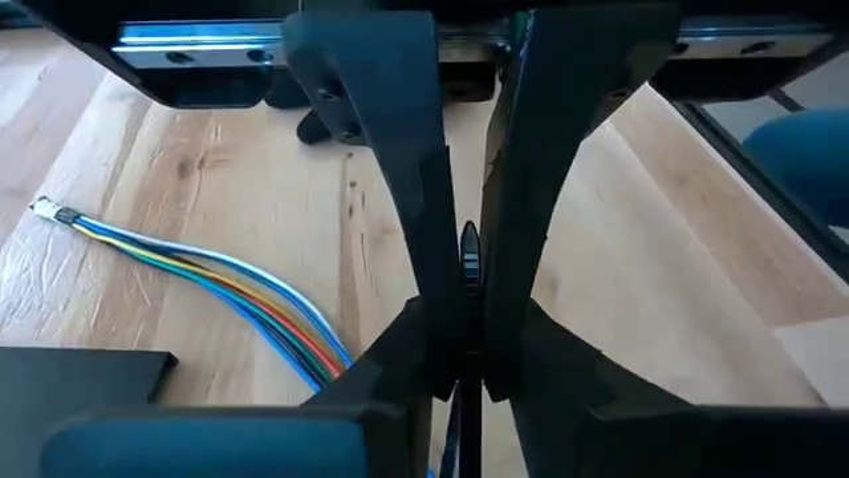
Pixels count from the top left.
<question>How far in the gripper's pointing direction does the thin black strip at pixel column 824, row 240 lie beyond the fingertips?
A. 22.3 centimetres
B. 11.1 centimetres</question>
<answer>B. 11.1 centimetres</answer>
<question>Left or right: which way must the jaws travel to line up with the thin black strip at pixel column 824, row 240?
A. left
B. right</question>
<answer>B. right</answer>
